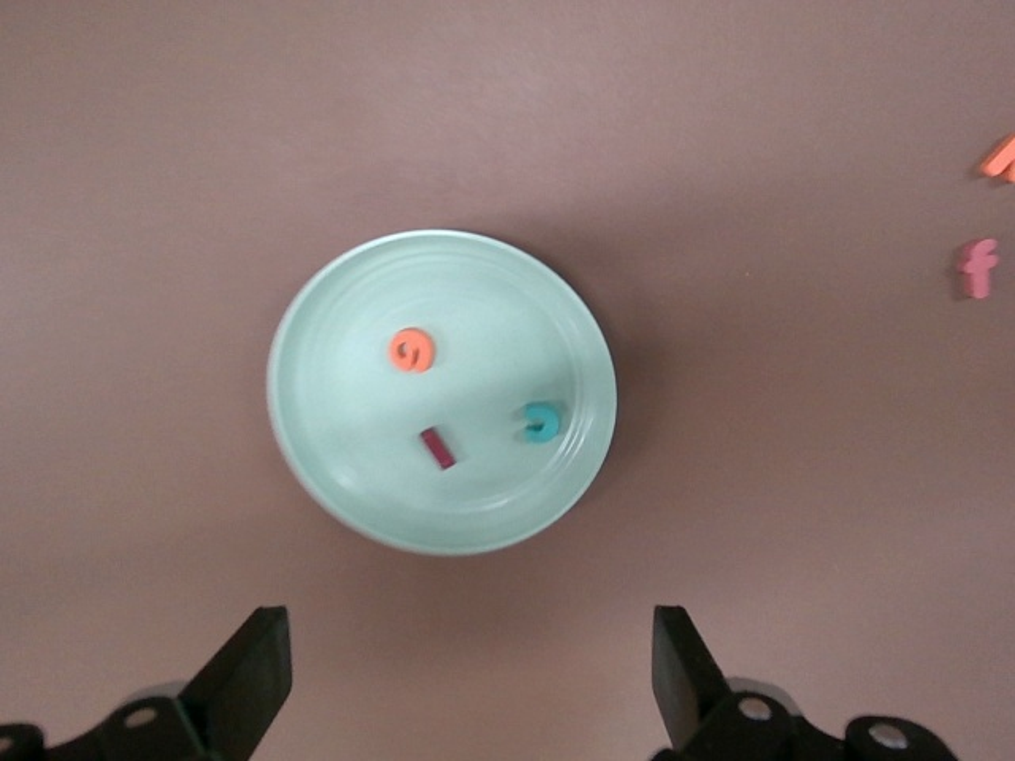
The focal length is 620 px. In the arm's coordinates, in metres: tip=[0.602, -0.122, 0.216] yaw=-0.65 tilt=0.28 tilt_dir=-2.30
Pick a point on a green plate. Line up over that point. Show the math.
Green plate: at (516, 336)
Spot straight below the gripper: (501, 363)
Offset right in the image ≈ 0.009 m
Offset up in the image ≈ 0.017 m
Image right, in the arm's axes = (cos(yaw), sin(yaw)) = (cos(-0.65), sin(-0.65)) = (0.796, -0.605)
Image up, in the arm's axes = (-sin(yaw), cos(yaw)) = (0.605, 0.796)
Move = offset right × image right + offset up × image up = 0.009 × (0.796, -0.605) + 0.017 × (0.605, 0.796) = (0.017, 0.008) m
Goal = tip + move = (0.602, -0.122) + (0.017, 0.008) = (0.619, -0.114) m
Length of the move = √(0.017² + 0.008²) = 0.019 m
Already lined up (within 0.02 m)? 0.019 < 0.02, so yes
